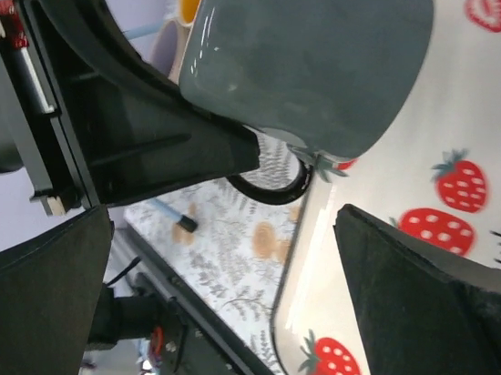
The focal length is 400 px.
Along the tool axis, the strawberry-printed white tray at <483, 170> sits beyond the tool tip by 2.9 in.
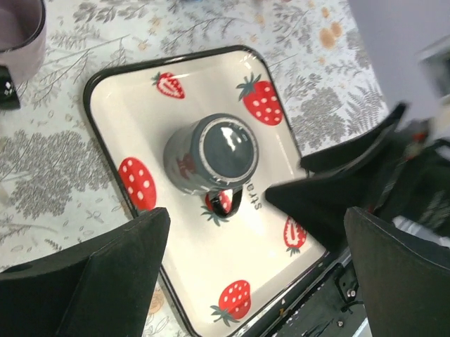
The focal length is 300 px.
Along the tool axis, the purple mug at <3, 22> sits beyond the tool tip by 8.5 in.
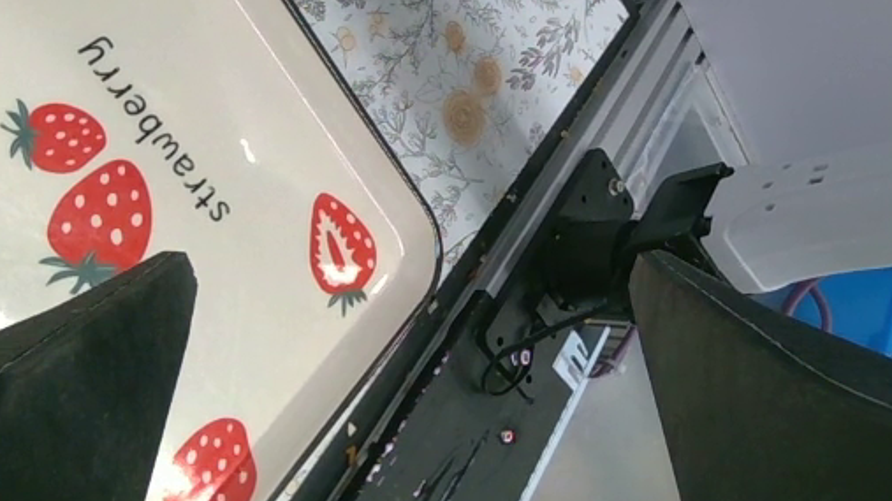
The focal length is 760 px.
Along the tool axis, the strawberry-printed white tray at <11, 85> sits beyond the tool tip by 6.2 in.
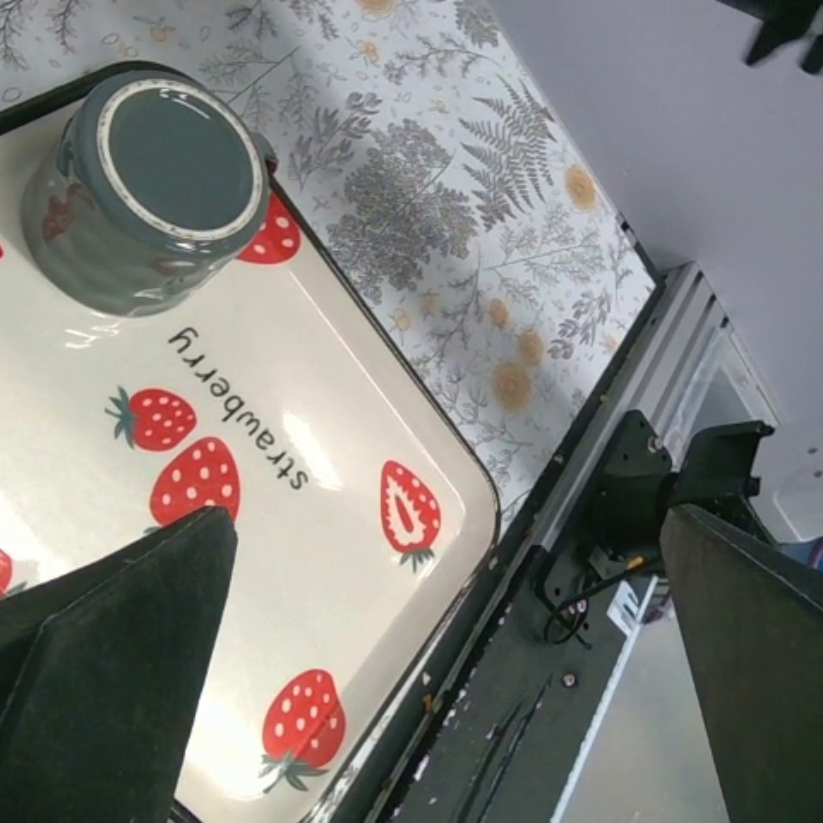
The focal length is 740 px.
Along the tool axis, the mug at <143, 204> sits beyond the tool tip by 6.9 in.
